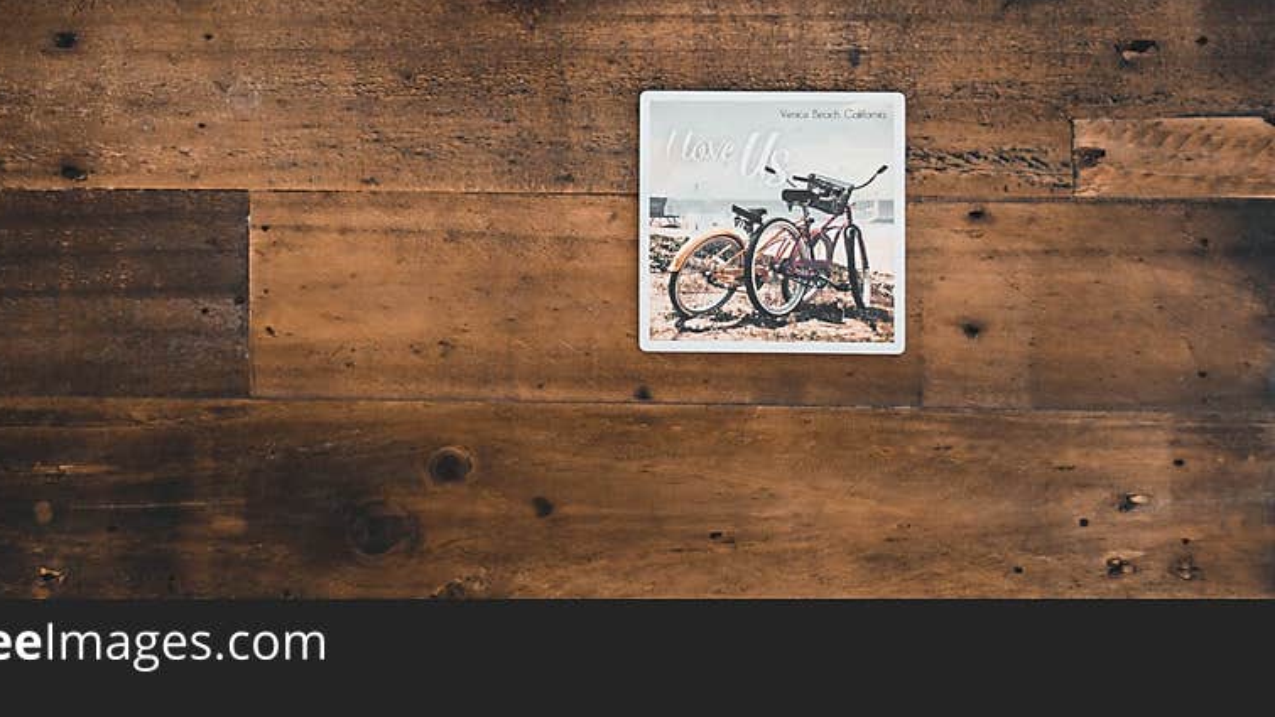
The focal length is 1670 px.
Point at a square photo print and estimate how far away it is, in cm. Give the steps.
Location: (772, 223)
Endpoints: (640, 149), (900, 294)
Size in the image = sqrt((900 - 640)**2 + (294 - 149)**2) = 298 px
Real size ~ 11.7 cm
Distance from the camera = focal length * real size / size in the image = 1670 * 11.7 / 298 = 65.6 cm
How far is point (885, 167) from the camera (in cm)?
65.1
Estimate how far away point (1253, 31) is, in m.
0.649
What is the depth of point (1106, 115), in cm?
65.2
